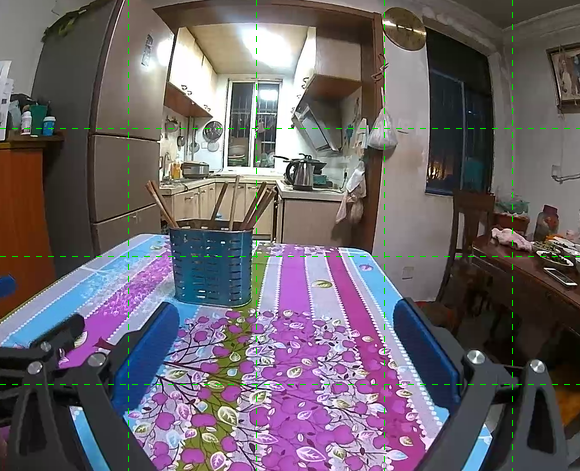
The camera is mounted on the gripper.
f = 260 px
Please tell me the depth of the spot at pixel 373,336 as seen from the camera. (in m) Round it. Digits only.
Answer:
0.38
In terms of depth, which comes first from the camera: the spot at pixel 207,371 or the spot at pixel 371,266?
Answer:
spot at pixel 207,371
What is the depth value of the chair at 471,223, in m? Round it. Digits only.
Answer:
1.61
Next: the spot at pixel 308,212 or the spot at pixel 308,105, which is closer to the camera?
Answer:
spot at pixel 308,212
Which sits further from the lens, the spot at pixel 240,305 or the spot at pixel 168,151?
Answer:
spot at pixel 168,151
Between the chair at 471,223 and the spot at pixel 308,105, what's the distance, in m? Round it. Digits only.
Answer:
1.77
